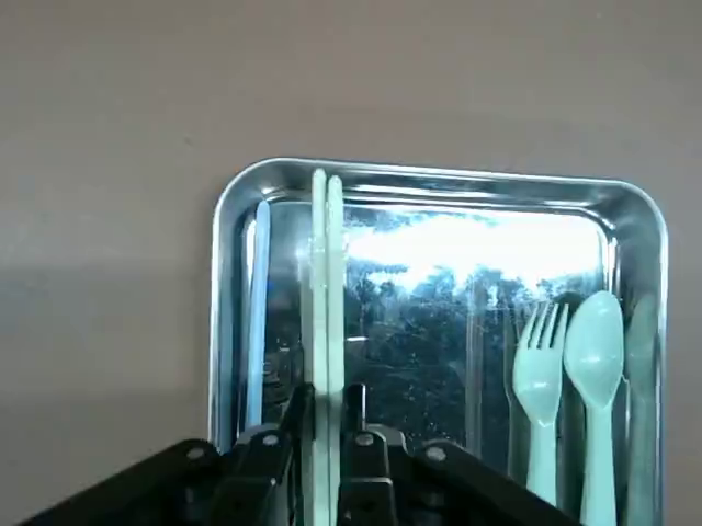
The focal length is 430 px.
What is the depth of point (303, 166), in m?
0.181
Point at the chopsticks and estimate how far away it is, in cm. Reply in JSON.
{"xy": [326, 285], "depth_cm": 15.7}
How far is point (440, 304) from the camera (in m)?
0.200
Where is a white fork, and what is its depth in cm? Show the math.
Position in the image: (536, 379)
Edge pixels: (518, 402), (559, 404)
Size in the image = √((559 - 518)² + (404 - 402)²) = 41 px
True size ≈ 2.0 cm
Distance from the camera = focal length · true size / size in the image = 430 · 2.0 / 41 = 21.0 cm
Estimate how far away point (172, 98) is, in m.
0.184
